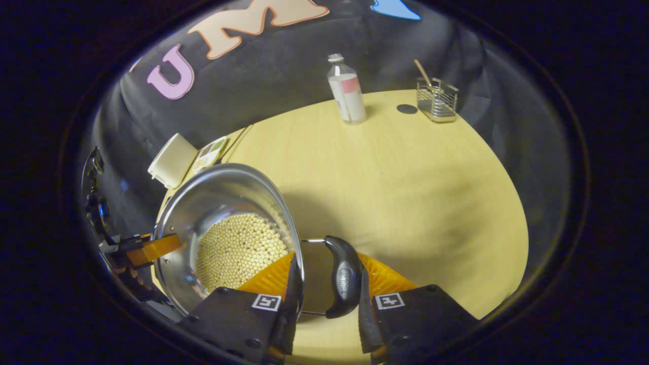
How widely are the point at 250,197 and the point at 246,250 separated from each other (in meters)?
0.08

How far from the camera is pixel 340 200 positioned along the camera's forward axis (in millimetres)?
251

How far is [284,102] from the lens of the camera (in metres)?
0.45

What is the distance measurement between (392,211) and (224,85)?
598 mm

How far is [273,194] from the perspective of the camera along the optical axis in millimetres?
146

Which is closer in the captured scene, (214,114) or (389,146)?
(389,146)

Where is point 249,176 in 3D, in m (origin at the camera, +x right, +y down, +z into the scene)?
(-0.084, -0.013, 0.166)

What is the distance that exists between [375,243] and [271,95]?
52.4 cm

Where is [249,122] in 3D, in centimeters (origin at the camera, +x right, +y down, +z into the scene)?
(-27.7, -26.6, 50.8)

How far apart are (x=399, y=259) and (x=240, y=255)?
0.22m

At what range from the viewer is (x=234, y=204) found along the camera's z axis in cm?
21.6

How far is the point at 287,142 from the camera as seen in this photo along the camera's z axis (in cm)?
38.1

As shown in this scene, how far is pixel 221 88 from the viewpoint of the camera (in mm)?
354

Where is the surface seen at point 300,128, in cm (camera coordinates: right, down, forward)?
(-6.5, -17.2, 39.9)

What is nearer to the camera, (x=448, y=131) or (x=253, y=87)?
(x=448, y=131)

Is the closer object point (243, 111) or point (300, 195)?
point (300, 195)

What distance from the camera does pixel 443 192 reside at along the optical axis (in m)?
0.20

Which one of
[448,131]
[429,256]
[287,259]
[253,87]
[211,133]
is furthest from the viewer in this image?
[211,133]

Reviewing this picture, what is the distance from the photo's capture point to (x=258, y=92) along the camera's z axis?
39.7 cm

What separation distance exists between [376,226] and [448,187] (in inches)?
5.41

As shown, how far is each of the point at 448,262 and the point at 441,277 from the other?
0.082ft

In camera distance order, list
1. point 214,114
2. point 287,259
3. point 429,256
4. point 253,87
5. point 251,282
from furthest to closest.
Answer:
point 214,114 > point 253,87 > point 429,256 > point 287,259 > point 251,282

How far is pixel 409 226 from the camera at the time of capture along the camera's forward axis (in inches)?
7.66
